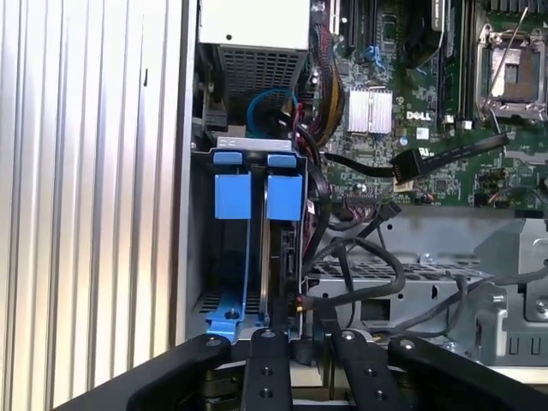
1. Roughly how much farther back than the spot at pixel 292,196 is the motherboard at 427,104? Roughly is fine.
6 inches.
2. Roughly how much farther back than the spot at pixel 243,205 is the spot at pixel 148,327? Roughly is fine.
6 inches.
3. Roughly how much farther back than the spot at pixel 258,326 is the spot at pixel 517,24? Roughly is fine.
5 inches.
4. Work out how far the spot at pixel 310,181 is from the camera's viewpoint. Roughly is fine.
10 inches.
